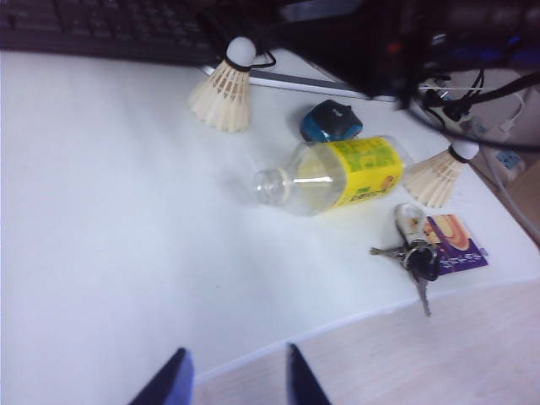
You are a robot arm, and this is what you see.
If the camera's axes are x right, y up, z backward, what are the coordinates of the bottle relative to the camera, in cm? (4.3, 2.5, -32.9)
